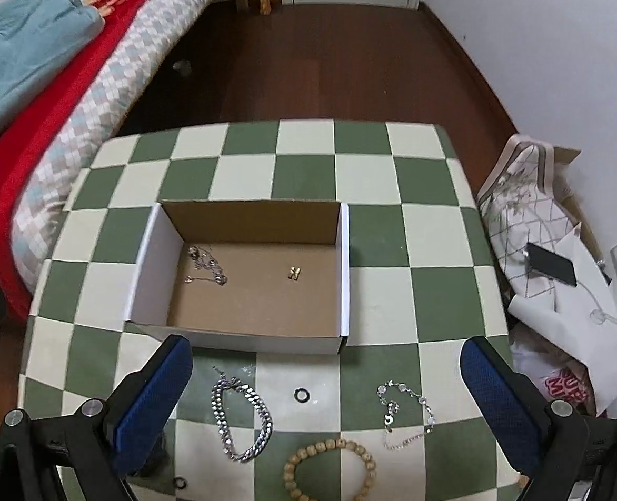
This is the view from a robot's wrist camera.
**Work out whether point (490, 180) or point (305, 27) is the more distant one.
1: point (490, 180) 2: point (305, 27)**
2

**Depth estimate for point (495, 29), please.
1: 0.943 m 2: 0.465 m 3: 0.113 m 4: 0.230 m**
1

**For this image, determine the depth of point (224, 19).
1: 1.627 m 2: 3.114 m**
1

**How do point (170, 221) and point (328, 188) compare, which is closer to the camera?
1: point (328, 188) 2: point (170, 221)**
2

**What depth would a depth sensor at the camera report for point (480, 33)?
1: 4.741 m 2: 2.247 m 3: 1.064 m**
3

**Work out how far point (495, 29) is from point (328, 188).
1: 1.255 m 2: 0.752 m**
1

